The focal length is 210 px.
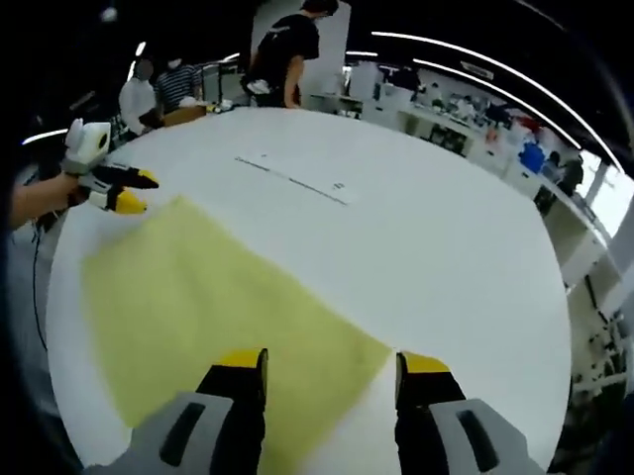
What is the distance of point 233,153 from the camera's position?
0.421 m

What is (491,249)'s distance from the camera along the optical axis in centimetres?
25.5

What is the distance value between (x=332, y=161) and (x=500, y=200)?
1.451ft

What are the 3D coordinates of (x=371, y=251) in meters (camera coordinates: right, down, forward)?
(0.050, -0.003, 0.231)

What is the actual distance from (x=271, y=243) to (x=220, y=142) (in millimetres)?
493

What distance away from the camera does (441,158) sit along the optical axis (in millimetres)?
520

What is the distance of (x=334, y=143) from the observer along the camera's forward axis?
0.485 m

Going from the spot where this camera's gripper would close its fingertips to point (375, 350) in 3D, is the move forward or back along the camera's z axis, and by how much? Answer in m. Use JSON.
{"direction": "forward", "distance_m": 0.027}

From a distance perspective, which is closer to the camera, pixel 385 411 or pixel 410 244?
pixel 385 411

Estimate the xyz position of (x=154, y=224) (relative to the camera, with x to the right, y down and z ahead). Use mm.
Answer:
(-263, -46, 236)

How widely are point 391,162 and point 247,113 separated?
2.920 ft

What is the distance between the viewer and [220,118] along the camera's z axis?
82.6 centimetres

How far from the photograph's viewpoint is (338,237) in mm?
243

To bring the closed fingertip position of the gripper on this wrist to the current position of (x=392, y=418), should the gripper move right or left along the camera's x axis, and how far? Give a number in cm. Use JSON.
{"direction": "right", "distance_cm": 3.7}

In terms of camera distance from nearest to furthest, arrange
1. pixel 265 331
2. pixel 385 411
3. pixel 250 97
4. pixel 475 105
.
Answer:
pixel 385 411 → pixel 265 331 → pixel 250 97 → pixel 475 105

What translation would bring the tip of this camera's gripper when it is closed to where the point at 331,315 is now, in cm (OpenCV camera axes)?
(-0.8, -0.3, 4.6)

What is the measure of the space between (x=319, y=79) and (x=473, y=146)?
6.256 feet

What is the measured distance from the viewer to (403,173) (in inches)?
15.48

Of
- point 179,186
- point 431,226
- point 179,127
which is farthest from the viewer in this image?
point 179,127

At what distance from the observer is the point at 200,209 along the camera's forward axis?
0.267 m

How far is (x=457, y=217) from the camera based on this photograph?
30.2 centimetres

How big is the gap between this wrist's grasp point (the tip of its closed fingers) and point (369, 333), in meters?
0.046

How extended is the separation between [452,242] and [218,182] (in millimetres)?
390

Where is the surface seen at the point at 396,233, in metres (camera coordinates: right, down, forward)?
(0.088, -0.027, 0.257)

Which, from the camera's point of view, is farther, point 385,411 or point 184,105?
point 184,105

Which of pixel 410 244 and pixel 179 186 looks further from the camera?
pixel 179 186

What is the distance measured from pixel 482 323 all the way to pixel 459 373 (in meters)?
0.069
